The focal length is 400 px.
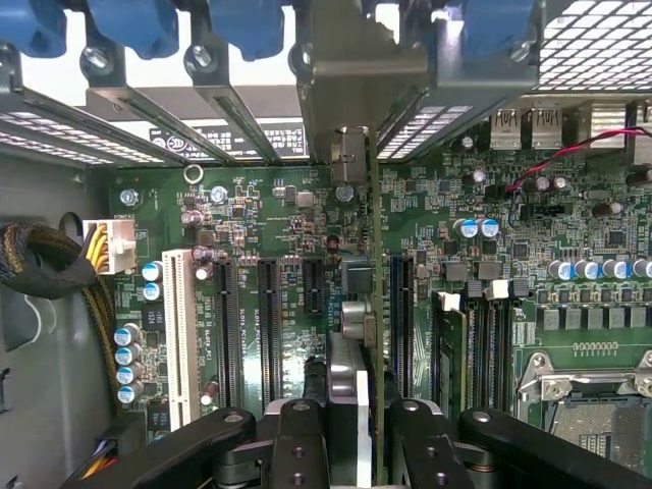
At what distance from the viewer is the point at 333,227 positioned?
187 millimetres

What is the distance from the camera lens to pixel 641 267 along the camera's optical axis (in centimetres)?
18.5

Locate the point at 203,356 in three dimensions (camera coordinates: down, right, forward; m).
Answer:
(0.050, -0.057, 0.189)

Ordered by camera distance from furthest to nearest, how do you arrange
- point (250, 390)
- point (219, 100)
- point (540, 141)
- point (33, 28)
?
1. point (250, 390)
2. point (540, 141)
3. point (219, 100)
4. point (33, 28)

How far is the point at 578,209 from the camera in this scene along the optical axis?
0.19m

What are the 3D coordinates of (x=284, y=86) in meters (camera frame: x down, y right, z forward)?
(-0.034, -0.008, 0.083)

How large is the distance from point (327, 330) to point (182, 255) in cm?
7.4

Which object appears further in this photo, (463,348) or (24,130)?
(463,348)

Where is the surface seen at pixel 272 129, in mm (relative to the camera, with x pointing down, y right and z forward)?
(-36, -16, 122)

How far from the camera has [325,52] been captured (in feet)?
0.25

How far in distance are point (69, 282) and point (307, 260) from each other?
9.1 cm

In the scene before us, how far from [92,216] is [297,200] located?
0.311 ft

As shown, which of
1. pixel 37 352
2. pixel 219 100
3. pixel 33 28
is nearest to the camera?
pixel 33 28

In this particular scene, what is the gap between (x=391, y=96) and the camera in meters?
0.09

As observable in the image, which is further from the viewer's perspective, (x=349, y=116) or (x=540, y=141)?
(x=540, y=141)

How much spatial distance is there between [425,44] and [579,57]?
0.232ft

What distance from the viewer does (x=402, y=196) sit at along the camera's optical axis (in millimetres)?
187

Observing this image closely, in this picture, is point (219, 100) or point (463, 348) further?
point (463, 348)

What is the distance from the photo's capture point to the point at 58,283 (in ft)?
0.44

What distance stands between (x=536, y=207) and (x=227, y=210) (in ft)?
0.46

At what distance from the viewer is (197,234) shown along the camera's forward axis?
0.612 feet

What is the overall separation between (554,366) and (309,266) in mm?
129

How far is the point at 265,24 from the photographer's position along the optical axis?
6.8cm
